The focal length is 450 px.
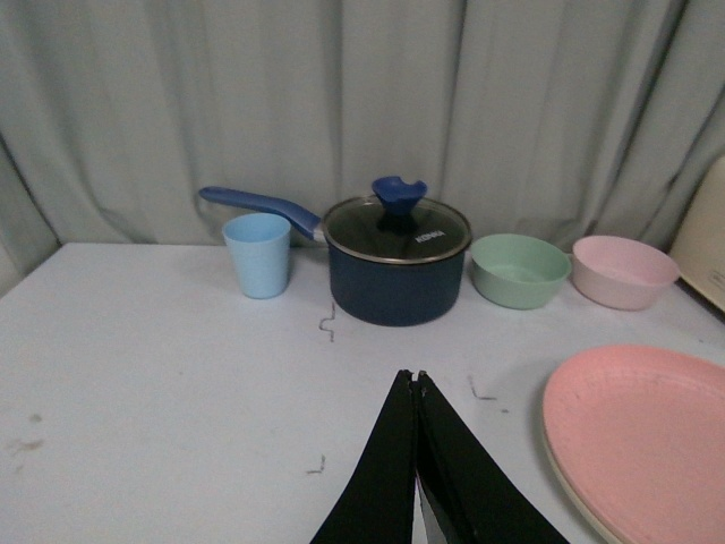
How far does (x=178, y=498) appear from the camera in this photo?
1.108 ft

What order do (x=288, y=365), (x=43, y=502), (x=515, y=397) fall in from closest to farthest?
(x=43, y=502) → (x=515, y=397) → (x=288, y=365)

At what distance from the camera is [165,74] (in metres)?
0.49

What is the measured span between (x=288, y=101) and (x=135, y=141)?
7.53 inches

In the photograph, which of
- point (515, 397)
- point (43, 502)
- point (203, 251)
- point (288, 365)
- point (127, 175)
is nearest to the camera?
point (43, 502)

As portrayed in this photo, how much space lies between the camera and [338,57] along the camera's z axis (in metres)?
0.48

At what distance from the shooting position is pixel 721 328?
51.7cm

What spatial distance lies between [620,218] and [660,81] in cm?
17.2

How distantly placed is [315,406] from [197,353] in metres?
0.15

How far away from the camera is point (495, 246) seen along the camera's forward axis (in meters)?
0.59

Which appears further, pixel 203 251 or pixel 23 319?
pixel 203 251

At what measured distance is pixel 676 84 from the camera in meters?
0.50

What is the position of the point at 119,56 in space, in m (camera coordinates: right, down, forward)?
(-0.258, -0.236, 0.476)

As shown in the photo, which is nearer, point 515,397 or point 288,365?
point 515,397

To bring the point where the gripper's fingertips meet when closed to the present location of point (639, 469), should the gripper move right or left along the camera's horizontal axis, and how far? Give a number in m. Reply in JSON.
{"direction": "right", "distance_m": 0.206}

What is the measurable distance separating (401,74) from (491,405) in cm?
35.2

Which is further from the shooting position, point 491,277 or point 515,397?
point 491,277

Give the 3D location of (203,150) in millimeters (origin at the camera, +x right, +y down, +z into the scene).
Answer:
(-193, -156, 549)

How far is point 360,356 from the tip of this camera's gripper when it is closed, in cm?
37.2

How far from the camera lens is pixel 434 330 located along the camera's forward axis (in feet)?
1.66

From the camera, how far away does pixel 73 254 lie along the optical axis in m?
0.63

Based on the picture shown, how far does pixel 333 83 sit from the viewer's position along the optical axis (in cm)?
49.9

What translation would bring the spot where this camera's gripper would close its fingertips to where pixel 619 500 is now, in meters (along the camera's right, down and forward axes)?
(0.177, 0.139, 0.222)

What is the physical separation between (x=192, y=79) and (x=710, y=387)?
23.96 inches

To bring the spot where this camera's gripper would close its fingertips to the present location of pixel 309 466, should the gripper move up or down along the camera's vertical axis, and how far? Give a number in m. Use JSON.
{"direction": "down", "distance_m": 0.128}

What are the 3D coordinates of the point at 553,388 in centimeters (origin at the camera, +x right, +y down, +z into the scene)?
(16.6, 9.5, 39.0)

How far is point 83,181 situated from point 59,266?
12.4 cm
